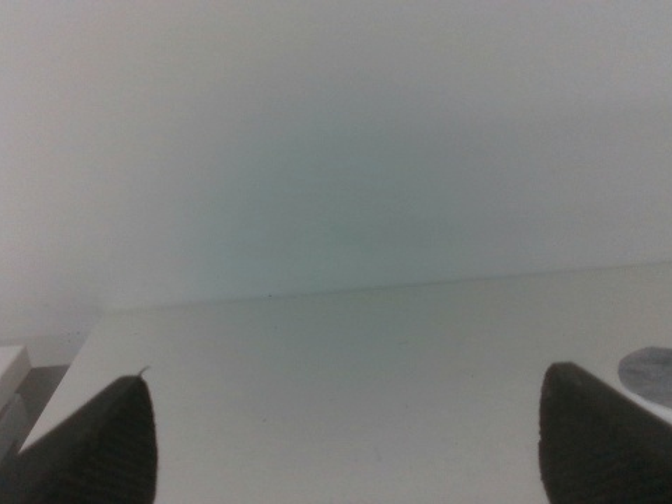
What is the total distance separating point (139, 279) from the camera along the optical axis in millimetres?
649

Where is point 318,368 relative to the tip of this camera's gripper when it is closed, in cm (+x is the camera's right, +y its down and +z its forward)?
(-1.8, 6.8, 40.7)

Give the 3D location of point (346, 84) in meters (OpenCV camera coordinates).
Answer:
(0.010, -0.154, 0.584)

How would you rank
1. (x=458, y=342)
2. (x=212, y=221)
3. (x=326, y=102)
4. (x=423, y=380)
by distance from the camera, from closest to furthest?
(x=423, y=380) < (x=458, y=342) < (x=326, y=102) < (x=212, y=221)

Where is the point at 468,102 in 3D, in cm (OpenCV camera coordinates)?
(12.4, -14.0, 59.7)

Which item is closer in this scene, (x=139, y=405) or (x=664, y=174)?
(x=139, y=405)

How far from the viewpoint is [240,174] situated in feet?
2.003

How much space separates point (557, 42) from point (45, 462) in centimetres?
59.4

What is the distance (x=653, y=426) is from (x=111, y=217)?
0.596 metres

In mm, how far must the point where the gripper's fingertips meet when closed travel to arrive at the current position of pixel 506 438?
338

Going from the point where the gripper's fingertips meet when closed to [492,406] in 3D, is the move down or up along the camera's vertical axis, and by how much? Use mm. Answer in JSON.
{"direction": "down", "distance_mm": 83}

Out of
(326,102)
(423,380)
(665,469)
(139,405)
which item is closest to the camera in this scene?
(665,469)

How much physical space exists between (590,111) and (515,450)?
0.351 meters

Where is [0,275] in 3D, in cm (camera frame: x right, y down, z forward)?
(-33.7, 2.3, 63.9)

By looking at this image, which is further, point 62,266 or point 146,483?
point 62,266

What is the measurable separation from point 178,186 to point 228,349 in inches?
6.55

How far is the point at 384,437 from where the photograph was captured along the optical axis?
1.431 ft

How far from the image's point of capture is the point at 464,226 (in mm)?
647

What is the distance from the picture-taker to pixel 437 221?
2.111ft

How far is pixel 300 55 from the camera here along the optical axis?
1.874ft

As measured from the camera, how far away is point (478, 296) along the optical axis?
62.9 centimetres

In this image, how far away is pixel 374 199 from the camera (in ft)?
2.065

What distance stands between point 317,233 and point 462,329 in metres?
0.175

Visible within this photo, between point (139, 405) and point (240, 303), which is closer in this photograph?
point (139, 405)

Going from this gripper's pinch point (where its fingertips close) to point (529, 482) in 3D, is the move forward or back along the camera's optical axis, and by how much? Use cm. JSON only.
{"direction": "forward", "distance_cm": 26.7}

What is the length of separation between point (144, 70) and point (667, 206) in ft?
1.736

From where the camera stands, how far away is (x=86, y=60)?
0.563 metres
